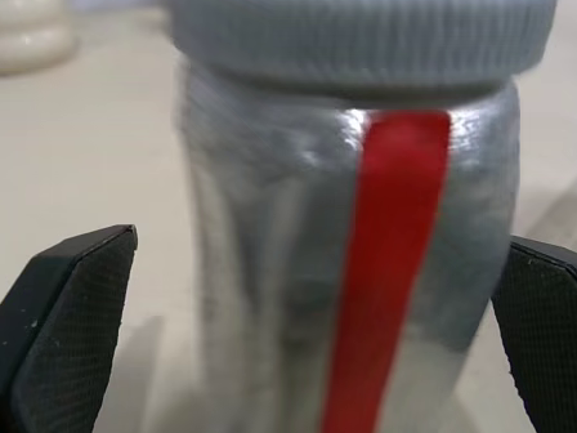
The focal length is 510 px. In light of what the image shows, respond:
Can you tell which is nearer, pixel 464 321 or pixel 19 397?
pixel 19 397

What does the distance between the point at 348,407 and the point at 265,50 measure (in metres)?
0.05

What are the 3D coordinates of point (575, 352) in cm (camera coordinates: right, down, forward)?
(4.0, 1.9, 7.2)

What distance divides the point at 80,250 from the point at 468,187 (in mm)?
57

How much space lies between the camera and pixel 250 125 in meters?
0.06

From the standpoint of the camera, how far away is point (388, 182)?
5.8 cm

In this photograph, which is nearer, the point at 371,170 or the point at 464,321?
the point at 371,170

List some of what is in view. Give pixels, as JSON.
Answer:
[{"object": "jar", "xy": [350, 291]}]

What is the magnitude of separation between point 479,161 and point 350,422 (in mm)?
41

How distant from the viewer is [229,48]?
0.06 metres

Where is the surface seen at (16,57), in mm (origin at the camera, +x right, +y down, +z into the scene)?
(-201, -118, 364)

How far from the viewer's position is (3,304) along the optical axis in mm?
66

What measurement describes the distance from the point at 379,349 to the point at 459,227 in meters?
0.02

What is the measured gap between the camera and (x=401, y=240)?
0.06 metres

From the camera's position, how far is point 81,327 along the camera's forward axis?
71mm

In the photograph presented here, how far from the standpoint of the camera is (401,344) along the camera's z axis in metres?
0.07

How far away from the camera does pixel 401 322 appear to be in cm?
7.0
